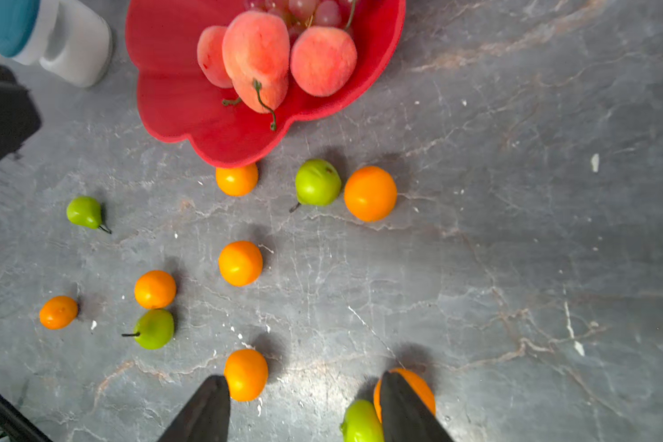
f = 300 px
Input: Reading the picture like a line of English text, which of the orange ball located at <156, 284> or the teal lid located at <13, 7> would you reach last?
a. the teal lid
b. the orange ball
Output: b. the orange ball
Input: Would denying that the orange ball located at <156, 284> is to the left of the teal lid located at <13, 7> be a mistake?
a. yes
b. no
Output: b. no
